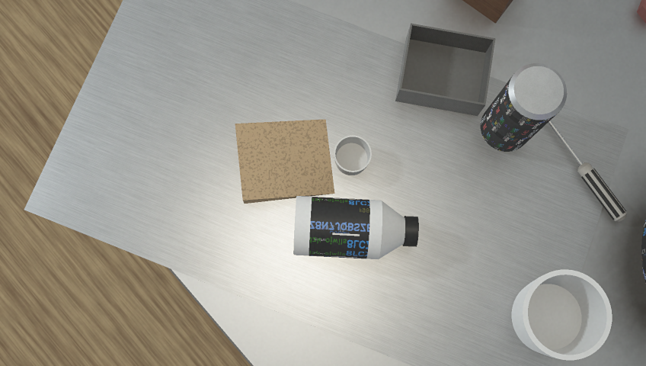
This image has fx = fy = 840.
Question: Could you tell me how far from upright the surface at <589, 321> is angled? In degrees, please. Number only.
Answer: 5

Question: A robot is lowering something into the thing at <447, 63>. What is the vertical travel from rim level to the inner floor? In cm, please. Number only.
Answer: 3.9

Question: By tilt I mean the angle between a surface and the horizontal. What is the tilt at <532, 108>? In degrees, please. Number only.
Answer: 1

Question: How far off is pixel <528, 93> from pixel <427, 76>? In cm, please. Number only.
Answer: 16.1

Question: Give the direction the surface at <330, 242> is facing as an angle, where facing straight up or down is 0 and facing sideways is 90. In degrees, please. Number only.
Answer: 39

